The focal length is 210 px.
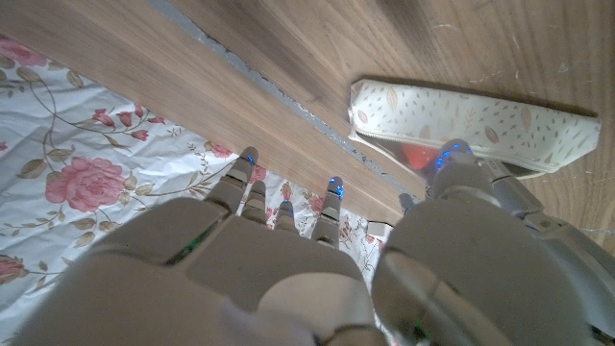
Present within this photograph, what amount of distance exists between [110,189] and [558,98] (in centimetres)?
54.5

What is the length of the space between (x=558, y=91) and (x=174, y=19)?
314mm

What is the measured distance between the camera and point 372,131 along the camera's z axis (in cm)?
20.5

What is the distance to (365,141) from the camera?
0.228 m

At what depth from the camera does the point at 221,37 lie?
0.634ft

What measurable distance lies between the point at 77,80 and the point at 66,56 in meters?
0.053

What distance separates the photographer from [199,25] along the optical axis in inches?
7.40

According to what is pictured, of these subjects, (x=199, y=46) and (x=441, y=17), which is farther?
(x=199, y=46)

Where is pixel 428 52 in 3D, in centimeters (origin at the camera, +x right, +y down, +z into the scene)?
(8.6, -8.7, 15.8)

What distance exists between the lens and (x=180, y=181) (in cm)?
40.6

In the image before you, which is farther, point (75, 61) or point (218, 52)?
point (75, 61)

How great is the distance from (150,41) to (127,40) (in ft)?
0.103

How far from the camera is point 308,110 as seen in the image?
0.847ft

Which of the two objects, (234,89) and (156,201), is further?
(156,201)

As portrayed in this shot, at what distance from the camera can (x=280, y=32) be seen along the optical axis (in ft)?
0.571

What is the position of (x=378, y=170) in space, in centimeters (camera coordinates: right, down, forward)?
(11.3, -1.6, 36.3)

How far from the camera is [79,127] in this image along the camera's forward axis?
32.6cm

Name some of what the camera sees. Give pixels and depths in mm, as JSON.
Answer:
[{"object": "bag", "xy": [480, 122], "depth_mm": 166}, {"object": "ball", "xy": [419, 155], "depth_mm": 208}]
